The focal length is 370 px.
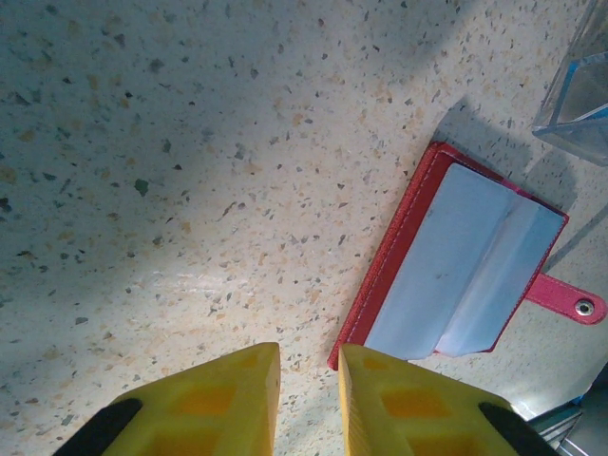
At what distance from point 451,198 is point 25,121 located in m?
0.140

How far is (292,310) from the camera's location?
14.0cm

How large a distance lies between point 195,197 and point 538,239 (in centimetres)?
19.6

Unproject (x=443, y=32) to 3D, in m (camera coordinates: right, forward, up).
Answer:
(0.047, 0.123, 0.065)

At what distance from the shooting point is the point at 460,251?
17.0 cm

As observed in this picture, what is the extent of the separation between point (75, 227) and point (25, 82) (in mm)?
33

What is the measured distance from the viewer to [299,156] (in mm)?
113

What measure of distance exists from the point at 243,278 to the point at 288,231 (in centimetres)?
2.1

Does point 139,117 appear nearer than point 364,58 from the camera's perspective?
Yes

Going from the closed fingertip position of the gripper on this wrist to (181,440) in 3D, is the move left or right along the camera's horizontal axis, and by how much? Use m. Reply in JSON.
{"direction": "left", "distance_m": 0.020}

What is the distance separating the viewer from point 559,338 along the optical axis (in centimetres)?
36.4

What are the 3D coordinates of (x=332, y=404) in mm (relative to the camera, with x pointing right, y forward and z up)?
(15, 184, -88)

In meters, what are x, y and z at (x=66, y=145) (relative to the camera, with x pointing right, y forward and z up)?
(-0.052, 0.080, 0.018)

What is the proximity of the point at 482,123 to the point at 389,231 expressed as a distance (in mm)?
61

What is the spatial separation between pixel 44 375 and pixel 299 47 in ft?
0.368

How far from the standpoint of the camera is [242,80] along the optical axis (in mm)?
94

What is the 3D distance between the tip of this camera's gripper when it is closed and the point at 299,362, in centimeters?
6.7

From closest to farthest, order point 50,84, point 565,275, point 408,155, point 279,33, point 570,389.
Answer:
point 50,84
point 279,33
point 408,155
point 565,275
point 570,389

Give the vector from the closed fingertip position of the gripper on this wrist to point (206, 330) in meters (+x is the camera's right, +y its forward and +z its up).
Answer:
(-0.033, 0.029, 0.000)

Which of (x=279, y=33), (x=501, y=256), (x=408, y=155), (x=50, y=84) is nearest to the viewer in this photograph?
(x=50, y=84)

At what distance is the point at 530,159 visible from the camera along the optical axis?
18.8 cm

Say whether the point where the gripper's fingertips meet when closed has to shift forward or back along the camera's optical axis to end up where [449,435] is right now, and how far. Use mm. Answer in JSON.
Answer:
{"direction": "back", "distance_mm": 38}

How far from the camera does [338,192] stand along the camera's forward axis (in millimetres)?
128

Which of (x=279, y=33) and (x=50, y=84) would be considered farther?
(x=279, y=33)

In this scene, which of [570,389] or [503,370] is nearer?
[503,370]

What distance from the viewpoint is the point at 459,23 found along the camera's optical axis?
0.125m

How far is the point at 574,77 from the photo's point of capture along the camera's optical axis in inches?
6.93
